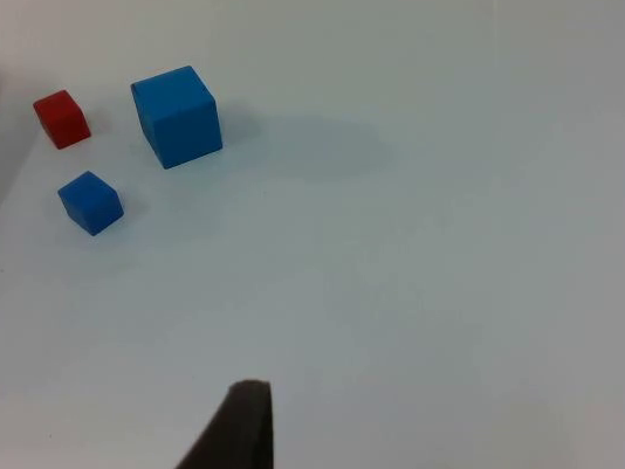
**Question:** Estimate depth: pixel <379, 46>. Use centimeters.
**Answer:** 65.4 centimeters

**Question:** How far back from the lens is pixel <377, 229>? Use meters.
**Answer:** 0.508 meters

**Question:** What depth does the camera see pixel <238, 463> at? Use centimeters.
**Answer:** 8.8 centimeters

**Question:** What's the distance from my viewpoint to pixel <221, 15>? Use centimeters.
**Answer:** 68.9 centimeters

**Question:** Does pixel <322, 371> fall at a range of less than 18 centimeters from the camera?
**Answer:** no

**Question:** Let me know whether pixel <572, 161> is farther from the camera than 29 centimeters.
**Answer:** yes

